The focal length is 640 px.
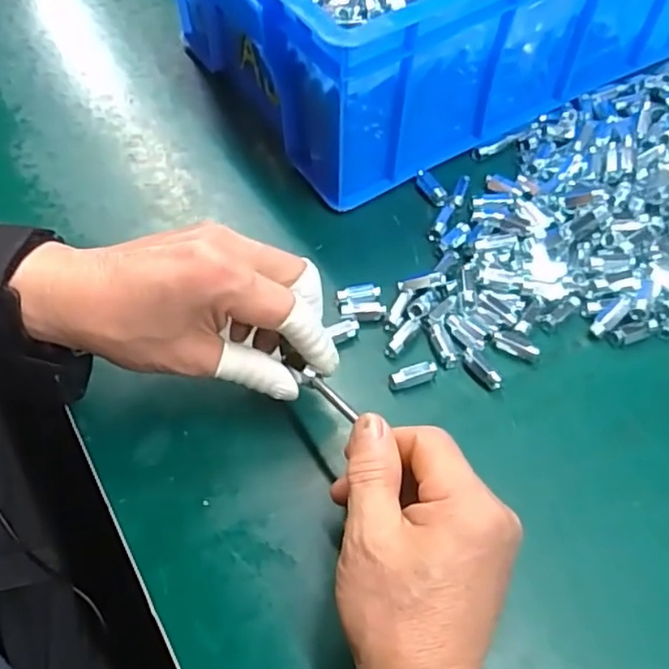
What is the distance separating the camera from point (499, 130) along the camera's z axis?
50.3 centimetres

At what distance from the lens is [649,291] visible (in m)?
0.41

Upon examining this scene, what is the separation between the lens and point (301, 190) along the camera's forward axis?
0.48 meters

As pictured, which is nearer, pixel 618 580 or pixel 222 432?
pixel 618 580

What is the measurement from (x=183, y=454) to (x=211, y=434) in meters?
0.02

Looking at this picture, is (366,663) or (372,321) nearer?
(366,663)

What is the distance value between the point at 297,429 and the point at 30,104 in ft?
1.21

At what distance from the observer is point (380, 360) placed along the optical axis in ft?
1.30

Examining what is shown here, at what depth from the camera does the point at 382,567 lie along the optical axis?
0.26 meters

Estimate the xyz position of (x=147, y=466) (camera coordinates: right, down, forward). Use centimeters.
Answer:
(-10.8, 7.7, 35.4)

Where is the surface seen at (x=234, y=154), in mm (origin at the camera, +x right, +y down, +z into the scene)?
(-78, -130, 498)

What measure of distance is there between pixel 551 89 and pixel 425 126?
12.3 centimetres

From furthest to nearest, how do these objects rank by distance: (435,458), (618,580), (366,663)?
(618,580)
(435,458)
(366,663)

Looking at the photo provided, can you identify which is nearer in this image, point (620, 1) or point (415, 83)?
point (415, 83)

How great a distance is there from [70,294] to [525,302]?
26.6cm

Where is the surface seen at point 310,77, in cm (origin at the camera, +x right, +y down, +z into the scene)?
(-1.8, -15.7, 42.7)

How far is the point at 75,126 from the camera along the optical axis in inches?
20.50

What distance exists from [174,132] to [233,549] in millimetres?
340

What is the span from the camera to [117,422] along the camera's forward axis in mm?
372

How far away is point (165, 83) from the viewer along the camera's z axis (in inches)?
21.96

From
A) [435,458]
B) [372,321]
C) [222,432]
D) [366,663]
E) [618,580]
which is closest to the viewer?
[366,663]

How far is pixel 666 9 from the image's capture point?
529 mm

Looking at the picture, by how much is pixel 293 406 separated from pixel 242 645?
0.448 ft
